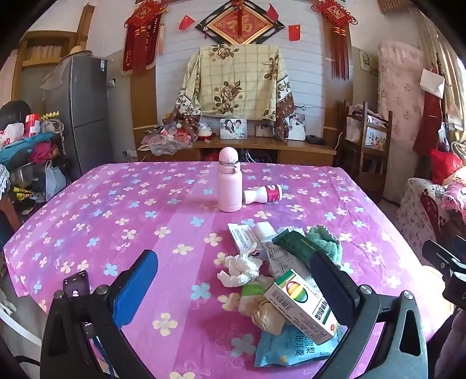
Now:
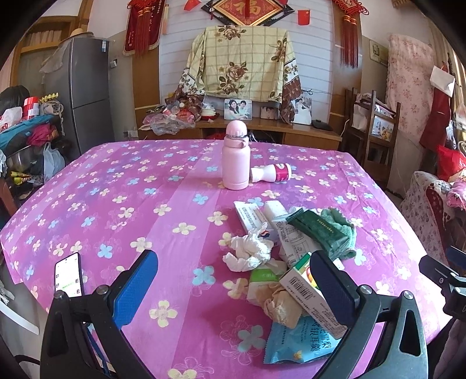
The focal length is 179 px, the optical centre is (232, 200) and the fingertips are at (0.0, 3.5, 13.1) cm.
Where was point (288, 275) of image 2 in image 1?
[271, 289]
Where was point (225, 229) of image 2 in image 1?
[219, 249]
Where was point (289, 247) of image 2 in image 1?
[276, 264]
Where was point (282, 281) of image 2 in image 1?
[266, 295]
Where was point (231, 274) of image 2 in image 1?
[225, 289]
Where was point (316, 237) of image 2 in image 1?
[299, 255]
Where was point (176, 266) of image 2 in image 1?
[176, 282]
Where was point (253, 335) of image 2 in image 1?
[245, 342]
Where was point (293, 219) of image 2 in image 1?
[278, 239]
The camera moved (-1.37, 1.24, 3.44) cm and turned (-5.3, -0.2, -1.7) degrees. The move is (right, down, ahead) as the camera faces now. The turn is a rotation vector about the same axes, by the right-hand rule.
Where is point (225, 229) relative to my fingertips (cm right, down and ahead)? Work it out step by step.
In image 1: (219, 249)
Lens distortion: small
Without the rotation = (219, 249) rotated by (5.3, 0.2, 1.7) degrees = (219, 231)
Parallax in x = 219 - 225 = -6 px, too small to triangulate
Depth: about 33.8 cm
Right of the camera = (x - centre x) * depth / focal length = (225 - 232) * 33.8 / 179 = -1.3 cm
Down from the camera = (y - centre y) * depth / focal length = (229 - 200) * 33.8 / 179 = 5.5 cm
Offset = (right, down, depth) - fingertips = (-1.3, 5.5, 33.8) - (0.0, 3.5, 13.1) = (-1.3, 2.0, 20.7) cm
Would closing now pinch that exact spot? no
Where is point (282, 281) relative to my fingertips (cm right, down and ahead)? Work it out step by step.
In image 1: (266, 295)
Lens distortion: too large to triangulate
Depth: about 16.6 cm
Right of the camera: about 5.2 cm
Down from the camera: about 8.4 cm
Offset = (right, down, depth) - fingertips = (5.2, 8.4, 16.6) - (0.0, 3.5, 13.1) = (5.2, 4.9, 3.5) cm
Would closing now pinch that exact spot? no
